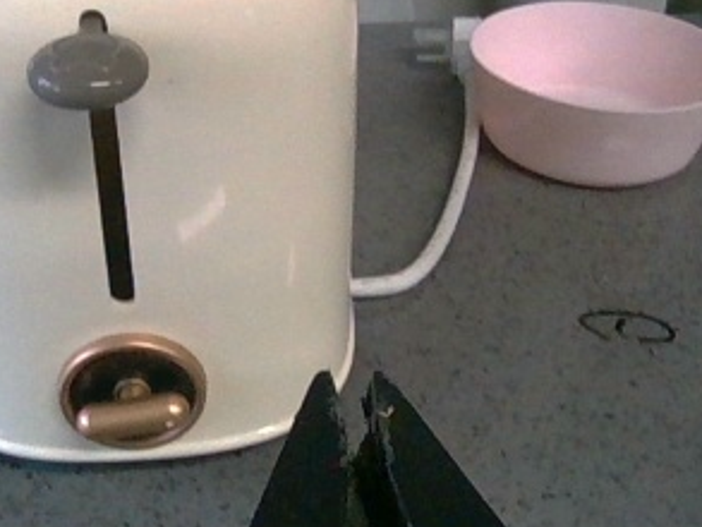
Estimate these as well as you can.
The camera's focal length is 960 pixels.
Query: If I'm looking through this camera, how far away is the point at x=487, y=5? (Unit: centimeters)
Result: Around 61.9cm.
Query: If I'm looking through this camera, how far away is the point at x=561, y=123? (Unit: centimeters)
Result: Around 40.3cm.
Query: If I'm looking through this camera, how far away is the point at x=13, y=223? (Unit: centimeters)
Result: Around 22.0cm.
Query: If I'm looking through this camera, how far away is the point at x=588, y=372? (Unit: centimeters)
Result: Around 33.3cm.
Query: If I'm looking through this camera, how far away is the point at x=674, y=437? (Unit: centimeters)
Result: Around 31.2cm.
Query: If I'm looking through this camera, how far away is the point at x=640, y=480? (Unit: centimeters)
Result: Around 29.7cm.
